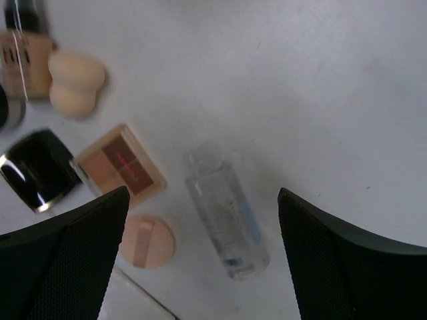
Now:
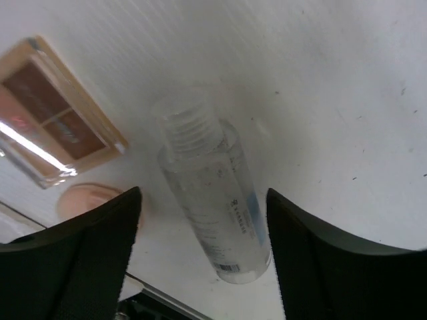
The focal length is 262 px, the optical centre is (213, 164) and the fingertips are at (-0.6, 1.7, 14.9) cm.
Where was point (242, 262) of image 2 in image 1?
[243, 256]
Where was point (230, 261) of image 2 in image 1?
[235, 254]
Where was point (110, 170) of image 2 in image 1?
[155, 203]
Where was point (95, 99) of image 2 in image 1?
[151, 156]
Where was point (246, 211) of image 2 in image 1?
[241, 211]
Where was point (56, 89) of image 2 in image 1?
[131, 150]
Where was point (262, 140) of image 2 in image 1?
[250, 172]
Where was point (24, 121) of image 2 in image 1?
[109, 170]
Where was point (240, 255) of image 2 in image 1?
[241, 249]
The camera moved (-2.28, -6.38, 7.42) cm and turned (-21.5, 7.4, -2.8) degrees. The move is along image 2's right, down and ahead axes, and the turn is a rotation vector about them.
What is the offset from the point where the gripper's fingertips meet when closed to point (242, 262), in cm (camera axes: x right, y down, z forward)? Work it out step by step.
Same point in image 1: (243, 256)
Lens distortion: small
With the camera's turn undone = (243, 256) rotated by (21.5, -7.4, 2.8) degrees = (206, 154)
Parallax in y = 154 - 262 = -108 px
Pixels from centre = 154 - 164 = -10 px
Depth = (focal length * move down - pixels from centre * move ahead) / parallax = (262 * (-6.38) - (-10) * 7.42) / (-108) = (-1671.56 - (-74.2)) / (-108) = -1597.36 / (-108) = 14.8 cm
Right of the camera = (x - centre x) * depth / focal length = (242 - 213) * 14.8 / 262 = 1.6 cm
Down from the camera = (y - centre y) * depth / focal length = (262 - 164) * 14.8 / 262 = 5.5 cm
Offset = (right, down, depth) - fingertips = (1.6, 5.5, 14.8) - (-0.6, 1.7, 14.9) = (2.2, 3.8, -0.1) cm
Between the fingers? no
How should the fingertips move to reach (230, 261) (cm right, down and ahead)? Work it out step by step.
Same point in image 1: (235, 254)
Lens distortion: small
With the camera's turn undone = (235, 254) rotated by (21.5, -7.4, 2.8) degrees = (199, 152)
Parallax in y = 152 - 261 = -109 px
Pixels from centre = 152 - 164 = -12 px
Depth = (focal length * move down - pixels from centre * move ahead) / parallax = (262 * (-6.38) - (-12) * 7.42) / (-109) = (-1671.56 - (-89.04)) / (-109) = -1582.52 / (-109) = 14.5 cm
Right of the camera = (x - centre x) * depth / focal length = (230 - 213) * 14.5 / 262 = 0.9 cm
Down from the camera = (y - centre y) * depth / focal length = (261 - 164) * 14.5 / 262 = 5.4 cm
Offset = (right, down, depth) - fingertips = (0.9, 5.4, 14.5) - (-0.6, 1.7, 14.9) = (1.5, 3.7, -0.4) cm
Between the fingers? no
